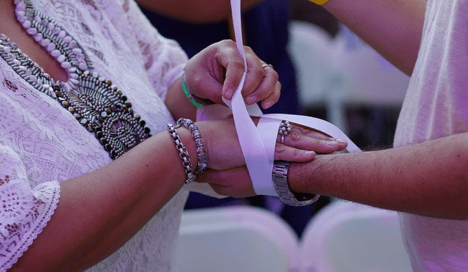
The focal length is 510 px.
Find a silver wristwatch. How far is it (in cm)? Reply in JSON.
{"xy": [285, 187], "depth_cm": 54.8}
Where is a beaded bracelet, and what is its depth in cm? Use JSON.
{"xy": [182, 154], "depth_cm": 53.3}
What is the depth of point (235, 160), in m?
0.562
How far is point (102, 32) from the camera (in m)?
0.638
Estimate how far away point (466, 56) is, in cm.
50.1
